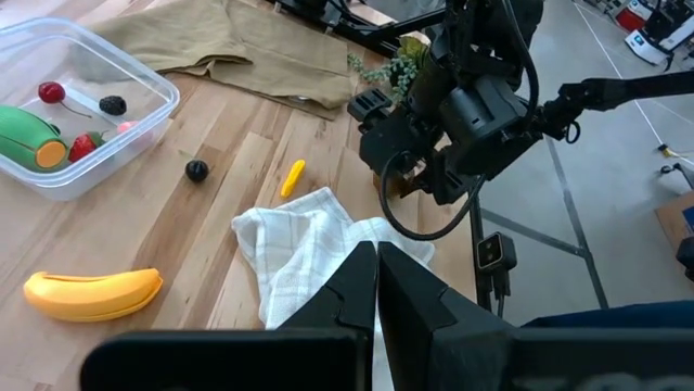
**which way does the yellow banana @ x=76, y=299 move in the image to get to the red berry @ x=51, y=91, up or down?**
up

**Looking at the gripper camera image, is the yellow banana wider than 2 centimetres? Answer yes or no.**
yes

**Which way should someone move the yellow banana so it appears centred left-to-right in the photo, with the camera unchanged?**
right

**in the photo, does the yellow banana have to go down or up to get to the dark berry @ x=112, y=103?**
up

